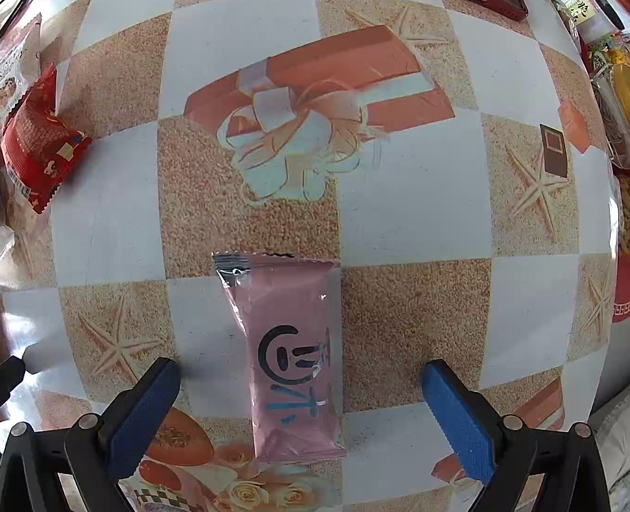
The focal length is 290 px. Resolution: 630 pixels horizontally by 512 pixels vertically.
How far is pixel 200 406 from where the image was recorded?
104 millimetres

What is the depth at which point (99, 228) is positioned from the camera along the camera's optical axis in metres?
0.09

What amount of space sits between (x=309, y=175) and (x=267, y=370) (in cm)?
6.7

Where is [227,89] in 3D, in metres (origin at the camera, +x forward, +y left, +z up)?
(0.091, 0.031, 0.063)

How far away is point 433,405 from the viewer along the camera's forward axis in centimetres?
9.5

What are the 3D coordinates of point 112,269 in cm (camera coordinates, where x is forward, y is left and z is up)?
(9.6, 8.3, -0.4)

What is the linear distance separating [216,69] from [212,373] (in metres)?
0.12

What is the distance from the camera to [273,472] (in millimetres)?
108

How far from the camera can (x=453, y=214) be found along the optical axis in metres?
0.10

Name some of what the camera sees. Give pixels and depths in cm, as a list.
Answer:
- pink snack packet [291,355]: 8.9 cm

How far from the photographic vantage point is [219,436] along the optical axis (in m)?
0.11

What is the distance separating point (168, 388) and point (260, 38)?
143 mm

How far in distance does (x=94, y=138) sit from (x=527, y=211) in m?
0.19

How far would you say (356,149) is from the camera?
0.10 meters

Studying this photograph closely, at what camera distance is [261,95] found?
92 millimetres
